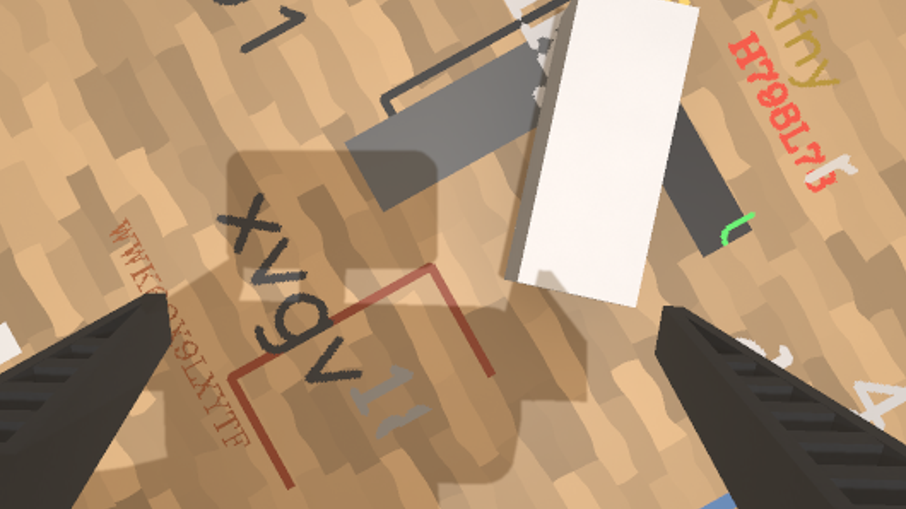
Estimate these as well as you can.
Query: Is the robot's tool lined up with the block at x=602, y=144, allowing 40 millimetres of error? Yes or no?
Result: no
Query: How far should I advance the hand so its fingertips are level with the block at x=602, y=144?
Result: ~10.7 centimetres
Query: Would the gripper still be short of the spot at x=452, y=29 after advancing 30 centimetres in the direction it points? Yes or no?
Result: no
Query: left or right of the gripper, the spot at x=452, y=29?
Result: right
